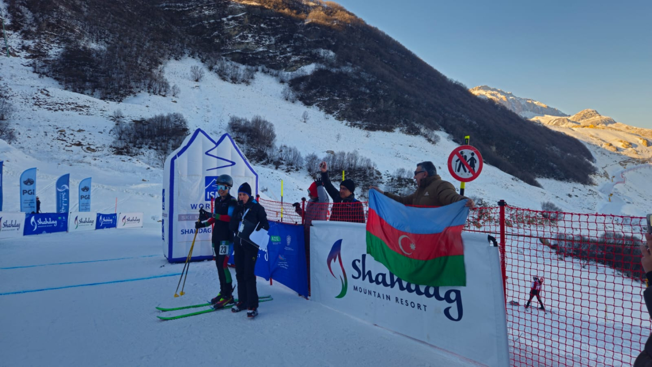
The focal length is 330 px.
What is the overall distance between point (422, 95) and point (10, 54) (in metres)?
61.6

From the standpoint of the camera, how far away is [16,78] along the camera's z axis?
3516 centimetres

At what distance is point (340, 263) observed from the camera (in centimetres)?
507

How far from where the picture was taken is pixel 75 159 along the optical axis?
26125 mm

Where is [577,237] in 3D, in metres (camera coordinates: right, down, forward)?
(10.49, 2.27, 13.76)

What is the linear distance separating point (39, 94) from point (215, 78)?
24069mm

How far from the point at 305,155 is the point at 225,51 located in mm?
39807

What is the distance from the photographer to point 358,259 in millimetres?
4750

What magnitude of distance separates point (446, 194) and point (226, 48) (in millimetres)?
69558

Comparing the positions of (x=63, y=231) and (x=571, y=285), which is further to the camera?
(x=63, y=231)

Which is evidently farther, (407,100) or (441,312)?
(407,100)

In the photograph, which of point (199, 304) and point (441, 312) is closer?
point (441, 312)

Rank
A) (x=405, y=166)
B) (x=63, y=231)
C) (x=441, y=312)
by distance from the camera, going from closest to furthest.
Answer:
(x=441, y=312), (x=63, y=231), (x=405, y=166)

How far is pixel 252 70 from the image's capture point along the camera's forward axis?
59469mm

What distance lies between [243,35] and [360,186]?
170 feet

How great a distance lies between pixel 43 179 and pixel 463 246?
27675 millimetres

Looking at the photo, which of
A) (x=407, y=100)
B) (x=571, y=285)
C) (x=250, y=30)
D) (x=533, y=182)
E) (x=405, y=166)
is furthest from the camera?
(x=250, y=30)

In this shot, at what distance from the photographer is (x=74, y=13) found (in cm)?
5166

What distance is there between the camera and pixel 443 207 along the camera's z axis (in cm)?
358

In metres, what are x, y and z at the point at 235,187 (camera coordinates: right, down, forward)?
(-2.50, 0.10, 9.12)

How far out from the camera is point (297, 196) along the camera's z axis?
87.9 ft

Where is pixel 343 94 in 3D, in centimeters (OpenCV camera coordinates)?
(295, -1533, 5662)

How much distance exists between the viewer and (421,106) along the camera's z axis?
5856 cm
